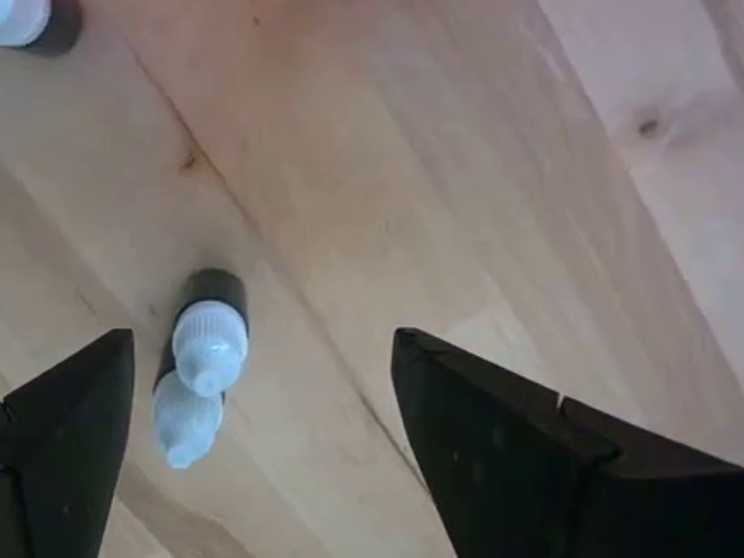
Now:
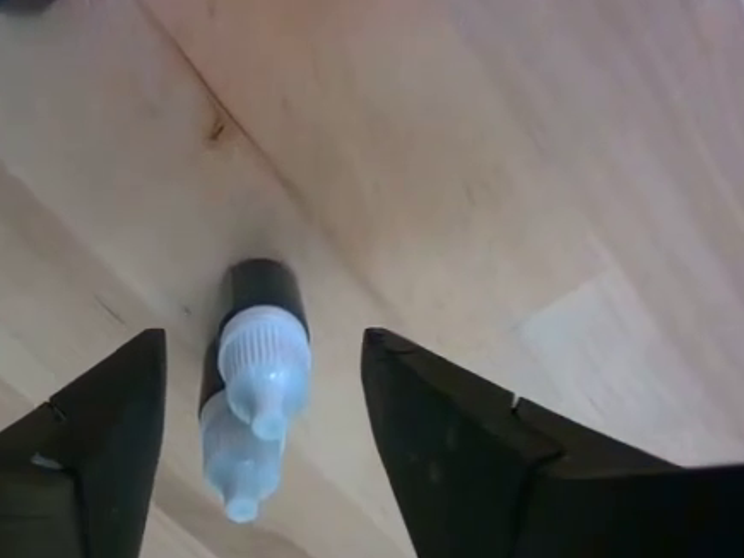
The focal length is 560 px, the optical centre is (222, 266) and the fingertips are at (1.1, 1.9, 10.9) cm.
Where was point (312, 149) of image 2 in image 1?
[264, 184]
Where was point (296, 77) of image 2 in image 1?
[256, 127]
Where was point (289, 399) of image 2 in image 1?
[226, 371]
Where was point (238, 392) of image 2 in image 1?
[184, 359]
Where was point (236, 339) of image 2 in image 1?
[189, 323]
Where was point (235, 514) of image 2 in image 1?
[174, 460]
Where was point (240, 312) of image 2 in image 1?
[194, 303]
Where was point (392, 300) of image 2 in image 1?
[321, 310]
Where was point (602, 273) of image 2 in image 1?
[492, 301]
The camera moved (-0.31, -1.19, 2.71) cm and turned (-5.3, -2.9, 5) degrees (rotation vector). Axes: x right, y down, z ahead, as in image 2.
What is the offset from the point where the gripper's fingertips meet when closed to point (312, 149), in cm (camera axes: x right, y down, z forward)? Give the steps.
Same point in image 1: (264, 184)
Lens distortion: small
With the camera's turn undone = (264, 184) rotated by (5.3, 2.9, -5) degrees = (284, 125)
Disparity in x = 284 - 312 = -28 px
Pixels from centre = 284 - 222 = 62 px
Depth = (focal length * move right - pixels from centre * move ahead) / disparity = (560 * (-0.31) - 62 * 2.71) / (-28) = (-173.6 - 168.02) / (-28) = -341.62 / (-28) = 12.2 cm
Right of the camera = (x - centre x) * depth / focal length = (312 - 222) * 12.2 / 560 = 2.0 cm
Down from the camera = (y - centre y) * depth / focal length = (149 - 266) * 12.2 / 560 = -2.5 cm
Offset = (right, down, depth) - fingertips = (2.0, -2.5, 12.2) - (1.1, 1.9, 10.9) = (0.9, -4.4, 1.3) cm
Between the fingers? no
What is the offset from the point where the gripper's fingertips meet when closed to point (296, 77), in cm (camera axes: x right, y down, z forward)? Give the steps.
Same point in image 1: (256, 127)
Lens distortion: small
With the camera's turn undone = (256, 127) rotated by (5.3, 2.9, -5) degrees = (271, 66)
Disparity in x = 271 - 296 = -25 px
Pixels from centre = 271 - 222 = 49 px
Depth = (focal length * move right - pixels from centre * move ahead) / disparity = (560 * (-0.31) - 49 * 2.71) / (-25) = (-173.6 - 132.79) / (-25) = -306.39 / (-25) = 12.3 cm
Right of the camera = (x - centre x) * depth / focal length = (296 - 222) * 12.3 / 560 = 1.6 cm
Down from the camera = (y - centre y) * depth / focal length = (77 - 266) * 12.3 / 560 = -4.2 cm
Offset = (right, down, depth) - fingertips = (1.6, -4.2, 12.3) - (1.1, 1.9, 10.9) = (0.5, -6.1, 1.4) cm
Between the fingers? no
